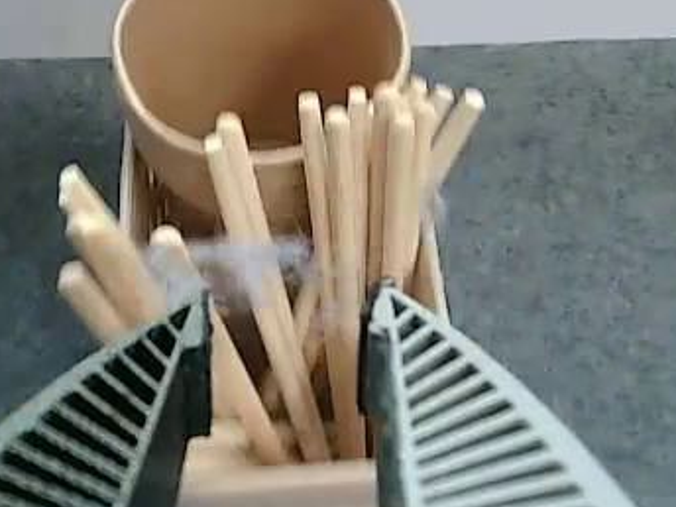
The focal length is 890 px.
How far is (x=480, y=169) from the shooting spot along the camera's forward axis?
42.1 centimetres

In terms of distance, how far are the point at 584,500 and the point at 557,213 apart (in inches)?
13.04

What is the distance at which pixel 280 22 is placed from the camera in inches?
9.99

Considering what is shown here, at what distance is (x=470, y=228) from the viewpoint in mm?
402

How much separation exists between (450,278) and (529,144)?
87 mm

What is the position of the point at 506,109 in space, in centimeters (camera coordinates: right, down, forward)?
(8.3, -7.2, 44.3)

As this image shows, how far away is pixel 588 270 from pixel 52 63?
0.282 meters

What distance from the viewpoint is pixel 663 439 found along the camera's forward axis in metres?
0.354

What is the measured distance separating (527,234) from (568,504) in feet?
1.052

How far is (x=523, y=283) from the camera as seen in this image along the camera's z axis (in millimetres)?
389

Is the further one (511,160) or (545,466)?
(511,160)

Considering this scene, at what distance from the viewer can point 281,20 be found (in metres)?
0.253

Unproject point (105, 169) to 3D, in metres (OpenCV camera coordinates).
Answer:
(-0.110, -0.039, 0.410)

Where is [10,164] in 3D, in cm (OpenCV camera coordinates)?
(-15.6, -4.2, 41.0)

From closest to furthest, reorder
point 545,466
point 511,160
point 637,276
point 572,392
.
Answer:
point 545,466 → point 572,392 → point 637,276 → point 511,160

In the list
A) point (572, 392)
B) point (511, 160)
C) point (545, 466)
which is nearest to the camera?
point (545, 466)

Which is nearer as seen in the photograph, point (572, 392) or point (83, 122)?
point (572, 392)

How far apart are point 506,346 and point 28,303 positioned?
200 mm

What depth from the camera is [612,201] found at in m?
0.414

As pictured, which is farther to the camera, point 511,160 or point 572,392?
point 511,160

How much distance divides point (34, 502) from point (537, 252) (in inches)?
12.98

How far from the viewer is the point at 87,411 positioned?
0.348ft

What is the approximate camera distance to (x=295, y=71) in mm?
269
